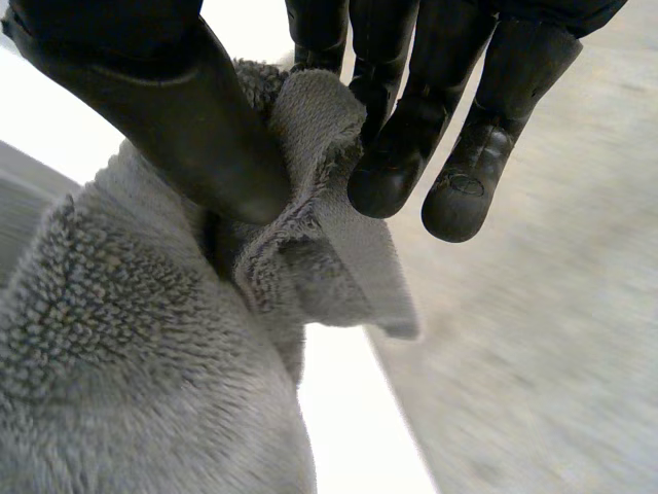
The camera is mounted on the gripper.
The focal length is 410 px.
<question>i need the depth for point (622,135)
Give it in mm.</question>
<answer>530 mm</answer>
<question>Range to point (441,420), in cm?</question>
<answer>54.5 cm</answer>
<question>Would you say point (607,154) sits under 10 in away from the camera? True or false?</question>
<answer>False</answer>
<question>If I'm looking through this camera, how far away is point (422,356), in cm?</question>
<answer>57.6 cm</answer>
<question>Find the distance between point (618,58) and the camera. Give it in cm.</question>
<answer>55.3 cm</answer>
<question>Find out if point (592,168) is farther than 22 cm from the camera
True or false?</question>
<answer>True</answer>
